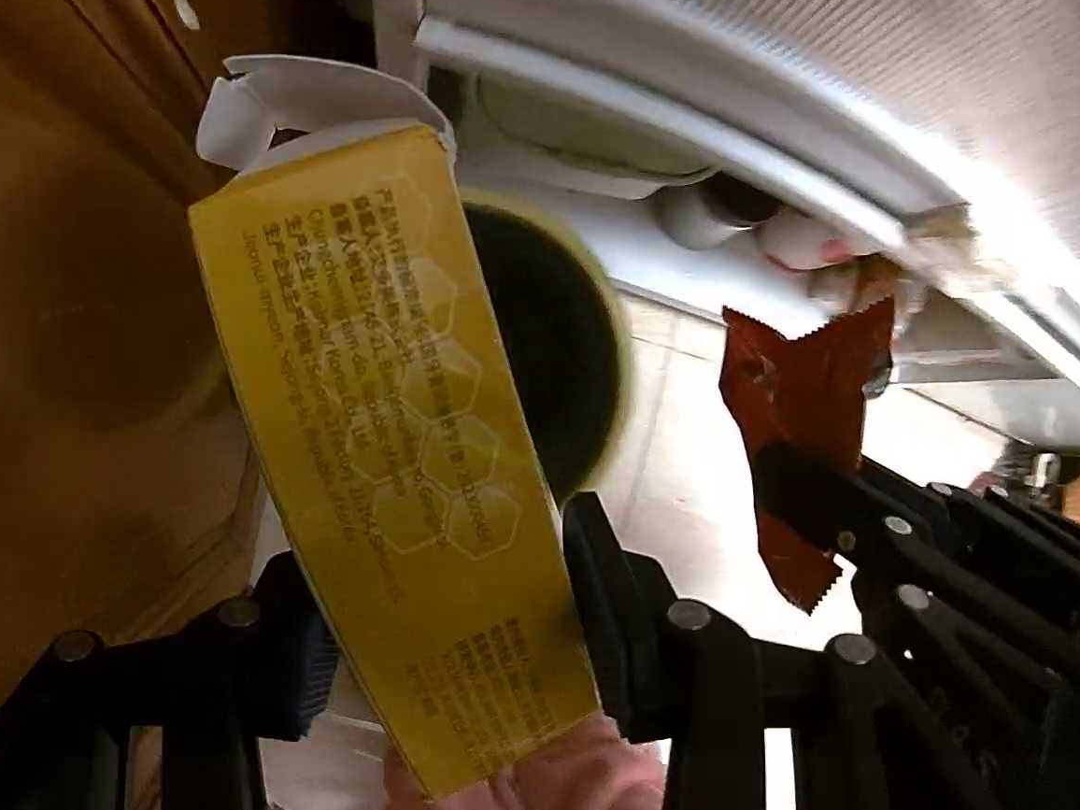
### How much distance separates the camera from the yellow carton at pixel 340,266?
~8.2 centimeters

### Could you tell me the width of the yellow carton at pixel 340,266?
~4.0 centimeters

